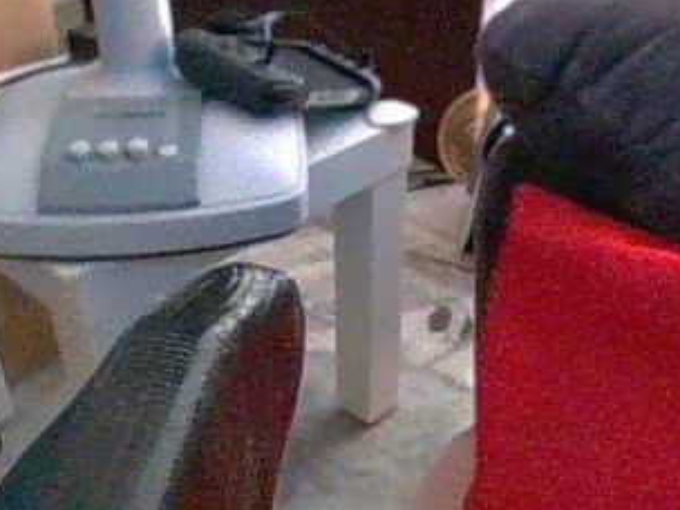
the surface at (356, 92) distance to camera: 769mm
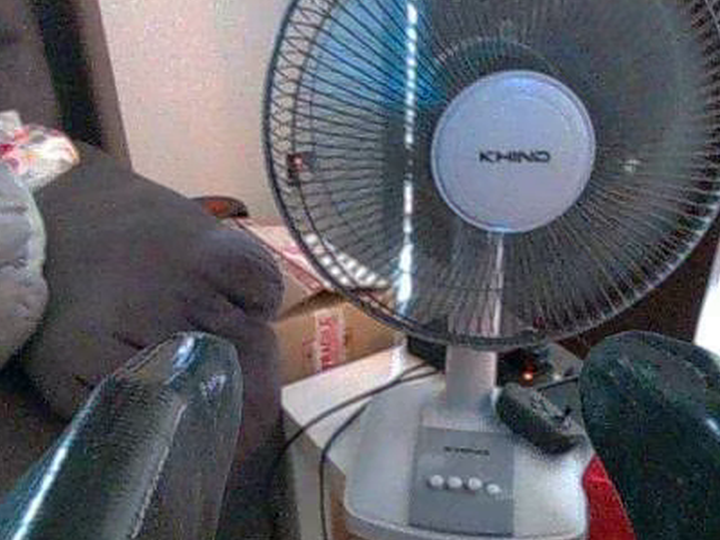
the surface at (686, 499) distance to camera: 73mm
